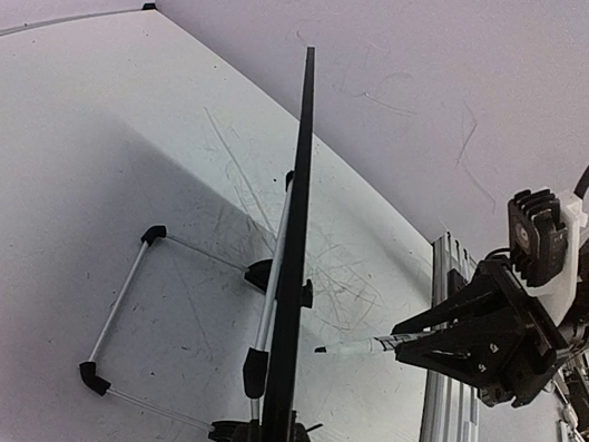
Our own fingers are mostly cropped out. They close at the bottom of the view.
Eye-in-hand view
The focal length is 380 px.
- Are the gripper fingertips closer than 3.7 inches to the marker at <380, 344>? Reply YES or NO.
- NO
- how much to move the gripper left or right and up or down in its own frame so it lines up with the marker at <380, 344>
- 2.6 inches to the right, 2.7 inches down
